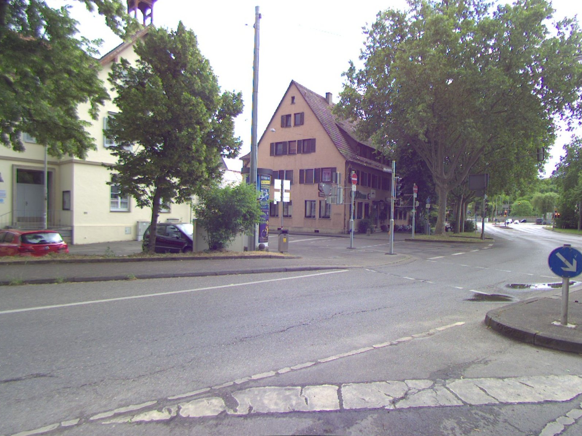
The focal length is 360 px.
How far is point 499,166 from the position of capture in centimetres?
3847

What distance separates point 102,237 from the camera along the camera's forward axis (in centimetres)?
2201

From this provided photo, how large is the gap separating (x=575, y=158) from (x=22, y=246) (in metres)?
87.3

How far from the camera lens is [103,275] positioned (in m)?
8.01

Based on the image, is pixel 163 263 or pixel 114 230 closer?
pixel 163 263

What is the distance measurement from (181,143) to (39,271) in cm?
438

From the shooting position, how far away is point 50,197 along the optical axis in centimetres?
2211

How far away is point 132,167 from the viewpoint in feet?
35.1

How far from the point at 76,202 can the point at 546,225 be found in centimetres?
8374

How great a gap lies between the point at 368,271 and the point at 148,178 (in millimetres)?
6700

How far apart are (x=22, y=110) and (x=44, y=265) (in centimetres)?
719

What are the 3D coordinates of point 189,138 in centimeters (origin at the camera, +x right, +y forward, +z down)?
(-274, 985, -207)

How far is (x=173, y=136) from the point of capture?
1061 centimetres

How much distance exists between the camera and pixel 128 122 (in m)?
10.0

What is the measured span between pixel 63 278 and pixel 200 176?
16.6ft

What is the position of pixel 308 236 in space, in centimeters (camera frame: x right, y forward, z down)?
(128, 2594, 130)

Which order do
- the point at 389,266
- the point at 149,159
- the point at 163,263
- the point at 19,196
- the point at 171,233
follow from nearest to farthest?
the point at 163,263, the point at 149,159, the point at 389,266, the point at 171,233, the point at 19,196

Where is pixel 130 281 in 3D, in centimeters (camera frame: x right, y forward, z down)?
(-340, 778, 131)

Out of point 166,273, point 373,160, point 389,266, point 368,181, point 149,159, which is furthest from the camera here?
point 373,160

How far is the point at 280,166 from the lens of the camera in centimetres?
3626

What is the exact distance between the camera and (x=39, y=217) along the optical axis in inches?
889

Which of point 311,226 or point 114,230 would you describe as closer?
point 114,230
